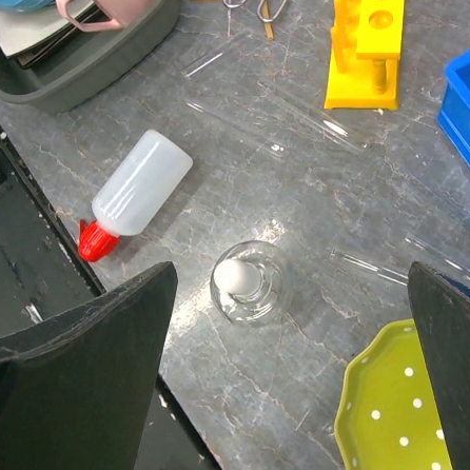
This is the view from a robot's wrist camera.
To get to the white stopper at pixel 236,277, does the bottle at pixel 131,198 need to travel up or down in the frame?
down
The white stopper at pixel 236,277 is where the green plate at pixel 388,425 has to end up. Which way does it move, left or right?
left
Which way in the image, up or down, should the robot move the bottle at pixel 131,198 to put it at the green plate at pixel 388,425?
down
